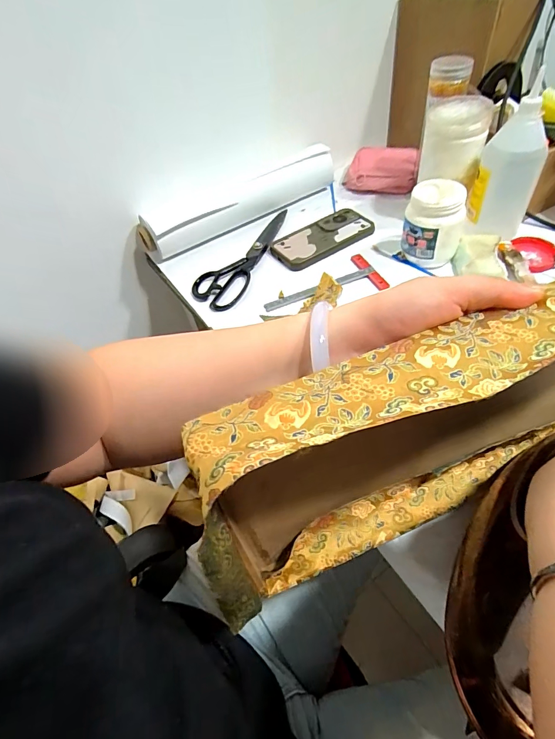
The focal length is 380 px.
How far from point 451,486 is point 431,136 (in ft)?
1.512

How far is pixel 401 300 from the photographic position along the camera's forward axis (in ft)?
0.819

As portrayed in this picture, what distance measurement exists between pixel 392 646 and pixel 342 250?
82.1cm

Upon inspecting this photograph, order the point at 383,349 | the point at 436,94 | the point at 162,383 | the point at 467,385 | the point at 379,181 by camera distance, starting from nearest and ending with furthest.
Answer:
1. the point at 467,385
2. the point at 383,349
3. the point at 162,383
4. the point at 436,94
5. the point at 379,181

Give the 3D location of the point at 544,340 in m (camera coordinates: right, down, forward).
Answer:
(0.158, -0.017, 0.217)

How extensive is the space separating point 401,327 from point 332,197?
0.568 metres

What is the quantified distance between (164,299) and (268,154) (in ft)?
1.299

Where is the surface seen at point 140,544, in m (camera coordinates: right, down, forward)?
(-0.187, 0.242, 0.518)

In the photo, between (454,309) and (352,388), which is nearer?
(352,388)

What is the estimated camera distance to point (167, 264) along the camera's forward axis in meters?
0.659

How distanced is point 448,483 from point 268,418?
0.674ft

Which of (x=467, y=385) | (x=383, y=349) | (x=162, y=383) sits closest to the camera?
(x=467, y=385)

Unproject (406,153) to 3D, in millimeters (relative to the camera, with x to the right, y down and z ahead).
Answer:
(239, -395, 718)

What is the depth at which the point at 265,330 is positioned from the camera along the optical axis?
295mm

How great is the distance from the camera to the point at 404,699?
366 millimetres

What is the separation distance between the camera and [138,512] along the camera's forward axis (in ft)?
2.378

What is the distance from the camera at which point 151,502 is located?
28.97 inches

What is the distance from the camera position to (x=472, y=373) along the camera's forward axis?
0.209m

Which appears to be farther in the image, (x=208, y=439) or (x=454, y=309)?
(x=454, y=309)

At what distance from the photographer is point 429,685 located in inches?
14.72

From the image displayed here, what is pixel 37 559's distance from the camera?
0.194 meters

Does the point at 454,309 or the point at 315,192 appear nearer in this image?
the point at 454,309
